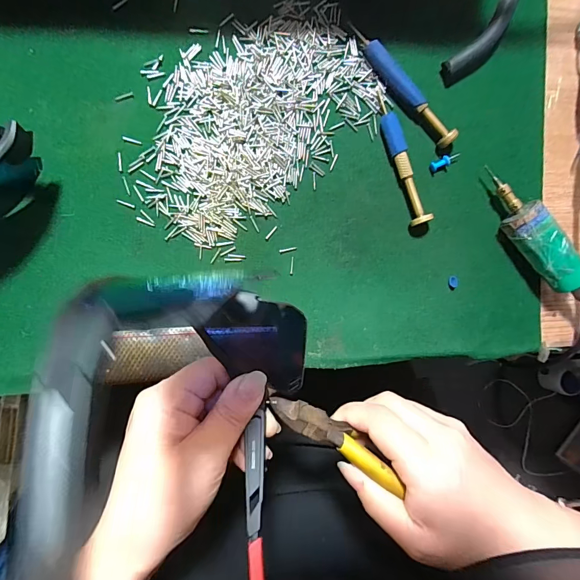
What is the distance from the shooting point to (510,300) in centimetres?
28.1

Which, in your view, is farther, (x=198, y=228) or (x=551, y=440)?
(x=551, y=440)

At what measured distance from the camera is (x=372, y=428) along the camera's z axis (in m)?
0.210

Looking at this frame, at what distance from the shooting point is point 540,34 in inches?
10.86

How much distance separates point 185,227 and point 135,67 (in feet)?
0.354

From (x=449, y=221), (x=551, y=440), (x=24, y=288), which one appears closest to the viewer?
(x=24, y=288)

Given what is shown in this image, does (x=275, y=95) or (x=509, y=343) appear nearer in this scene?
(x=275, y=95)

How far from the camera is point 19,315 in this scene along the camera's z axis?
0.242 metres

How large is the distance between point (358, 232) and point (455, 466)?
0.156 m

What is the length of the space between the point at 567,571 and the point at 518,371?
1106 mm

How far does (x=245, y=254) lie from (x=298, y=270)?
0.126 feet

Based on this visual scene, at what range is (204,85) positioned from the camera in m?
0.247

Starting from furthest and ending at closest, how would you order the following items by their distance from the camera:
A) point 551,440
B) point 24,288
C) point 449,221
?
point 551,440 → point 449,221 → point 24,288

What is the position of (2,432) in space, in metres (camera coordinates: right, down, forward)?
(-0.519, 0.256, 0.672)

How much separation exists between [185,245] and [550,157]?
280mm

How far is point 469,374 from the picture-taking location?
119.5cm

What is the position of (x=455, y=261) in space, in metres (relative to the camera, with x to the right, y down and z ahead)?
(0.122, -0.021, 0.274)

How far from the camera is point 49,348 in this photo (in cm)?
24.5

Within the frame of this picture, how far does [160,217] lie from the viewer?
9.77 inches

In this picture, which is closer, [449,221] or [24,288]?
[24,288]

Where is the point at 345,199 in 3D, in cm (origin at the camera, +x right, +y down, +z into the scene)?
(3.9, -6.4, 26.4)

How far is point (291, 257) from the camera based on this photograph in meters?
0.260

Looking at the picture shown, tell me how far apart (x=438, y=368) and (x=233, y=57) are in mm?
1238
